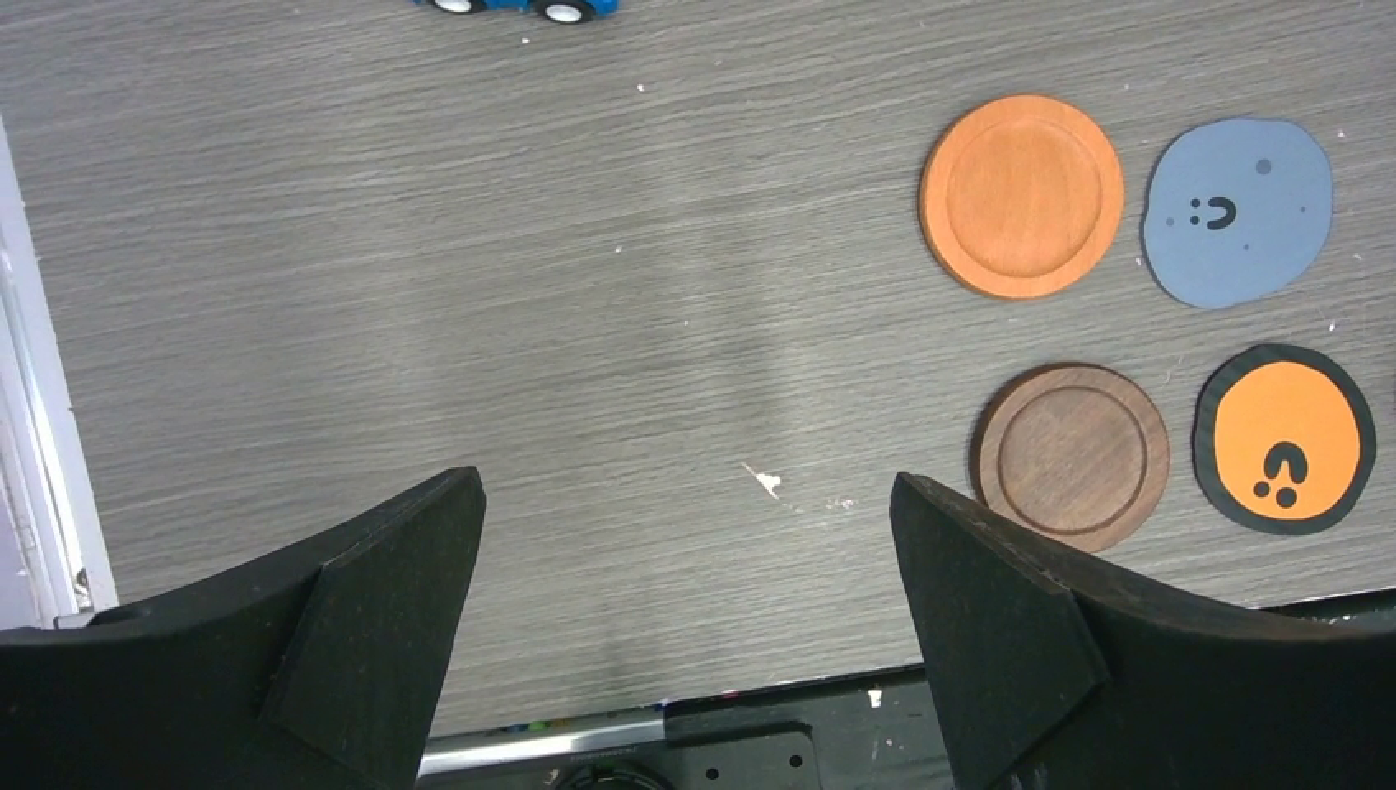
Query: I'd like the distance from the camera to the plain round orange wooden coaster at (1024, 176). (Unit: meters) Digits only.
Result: 0.315
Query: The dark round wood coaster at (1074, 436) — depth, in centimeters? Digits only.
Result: 32.4
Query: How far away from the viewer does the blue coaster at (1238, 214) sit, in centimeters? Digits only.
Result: 31.9
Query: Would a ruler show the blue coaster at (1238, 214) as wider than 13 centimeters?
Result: No
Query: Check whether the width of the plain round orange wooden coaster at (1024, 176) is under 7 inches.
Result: Yes
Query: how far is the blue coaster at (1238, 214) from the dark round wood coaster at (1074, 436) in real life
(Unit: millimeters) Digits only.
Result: 125
